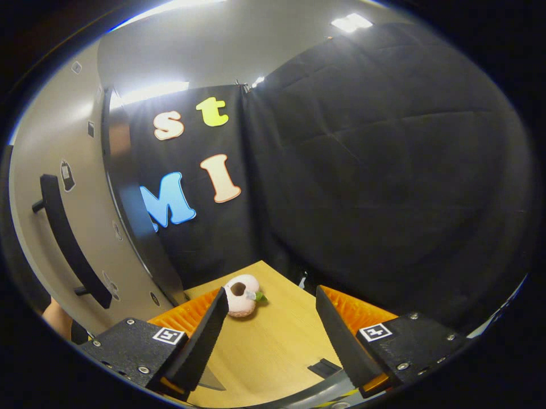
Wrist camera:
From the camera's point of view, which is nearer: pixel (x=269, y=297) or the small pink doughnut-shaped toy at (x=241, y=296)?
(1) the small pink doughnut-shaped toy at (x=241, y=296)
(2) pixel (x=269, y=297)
1
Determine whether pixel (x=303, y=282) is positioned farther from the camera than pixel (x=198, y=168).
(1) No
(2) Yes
2
